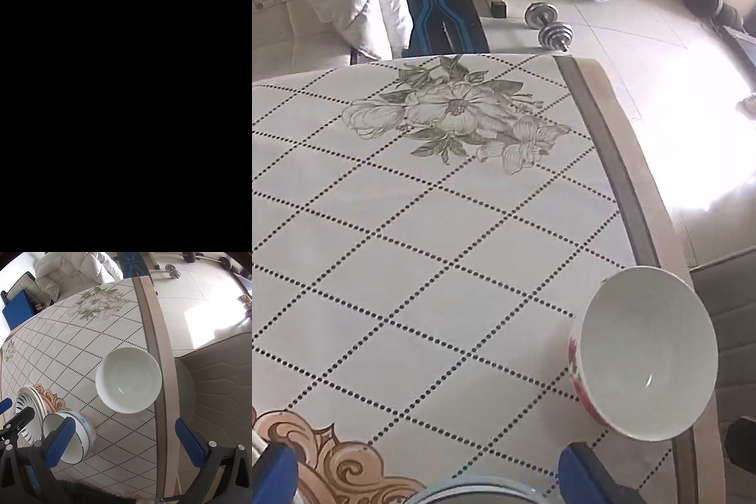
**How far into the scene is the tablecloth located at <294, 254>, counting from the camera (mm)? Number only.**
257

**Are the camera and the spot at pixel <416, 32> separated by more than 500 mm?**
Yes

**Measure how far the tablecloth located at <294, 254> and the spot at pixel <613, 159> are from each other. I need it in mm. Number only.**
274

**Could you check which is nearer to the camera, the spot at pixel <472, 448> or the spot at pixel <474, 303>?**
spot at pixel <472, 448>

